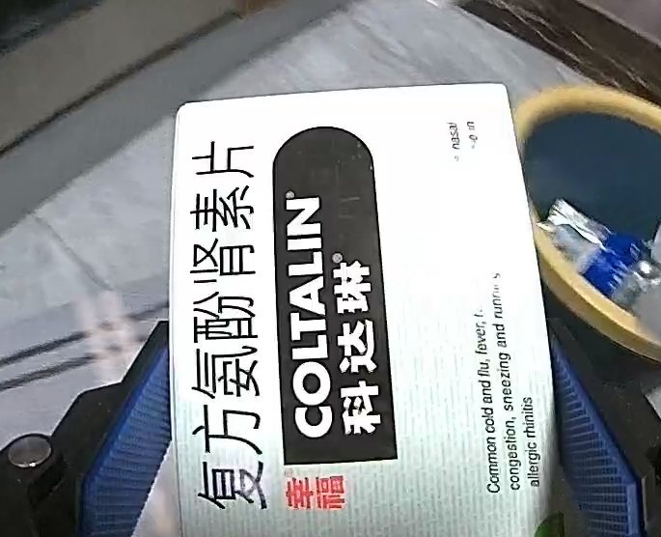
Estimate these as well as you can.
**Along the viewing direction, how far away is pixel (475, 507)? In centimetres, please. Roughly is fine. Return JSON.**
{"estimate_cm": 9}

**Along the viewing direction, how far away is pixel (298, 227)? In centimetres, please. Roughly is fine. Return JSON.**
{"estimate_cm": 10}

**Along the viewing direction, how far away is pixel (518, 467)? In centimetres, please. Roughly is fine. Return JSON.**
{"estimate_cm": 9}

**Along the viewing direction, how far away is pixel (123, 328)? In centimetres, please. Roughly is fine. Return JSON.**
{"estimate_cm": 32}

**Along the viewing direction, how far away is pixel (260, 172)? In centimetres, please. Roughly is fine. Return JSON.**
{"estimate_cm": 11}

**Along the viewing direction, how far away is pixel (194, 402)? In centimetres, please. Roughly is fine. Return JSON.**
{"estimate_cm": 10}

